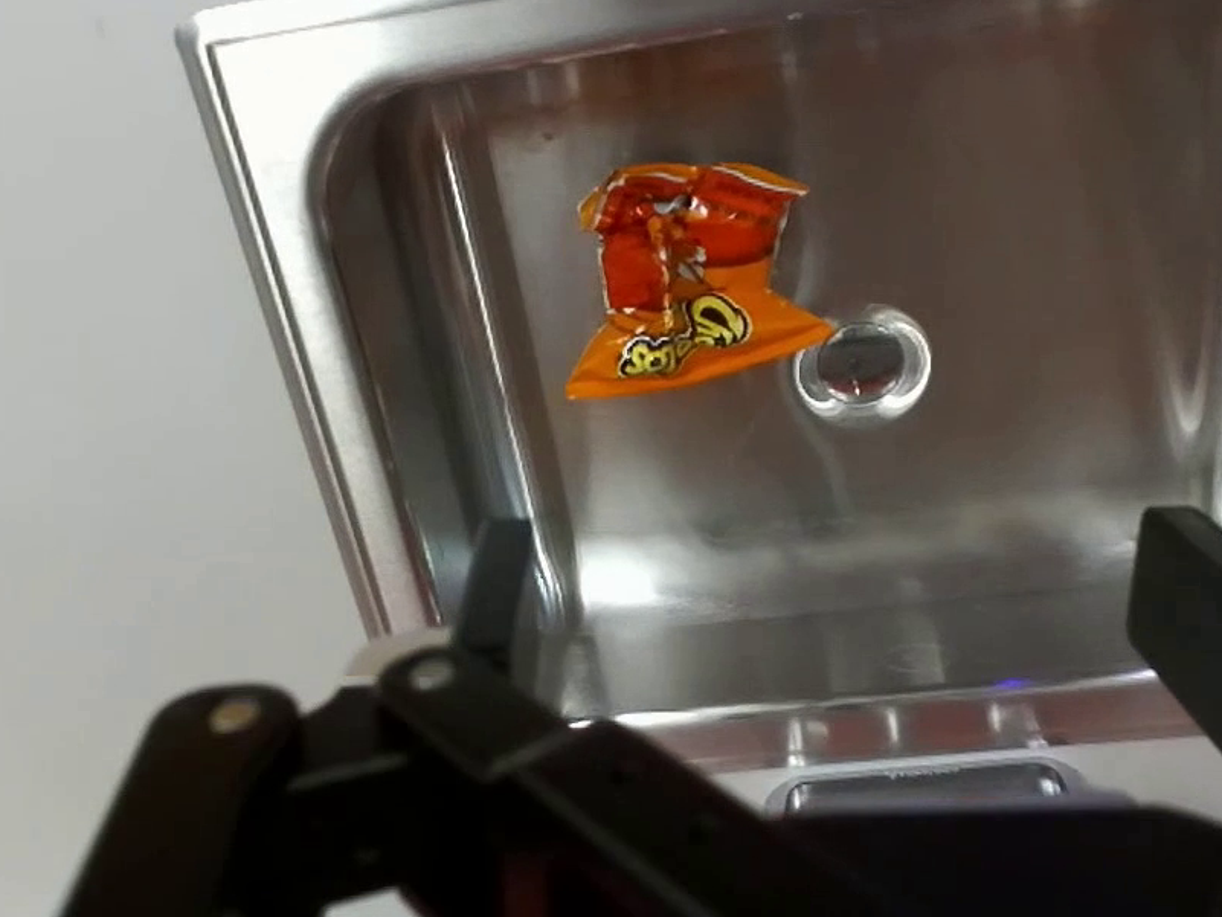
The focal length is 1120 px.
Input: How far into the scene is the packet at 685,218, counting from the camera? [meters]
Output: approx. 0.496 m
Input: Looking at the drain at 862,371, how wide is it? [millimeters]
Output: approx. 66 mm
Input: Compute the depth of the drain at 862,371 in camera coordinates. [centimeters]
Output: approx. 55.2 cm
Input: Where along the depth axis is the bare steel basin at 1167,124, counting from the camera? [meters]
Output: approx. 0.487 m
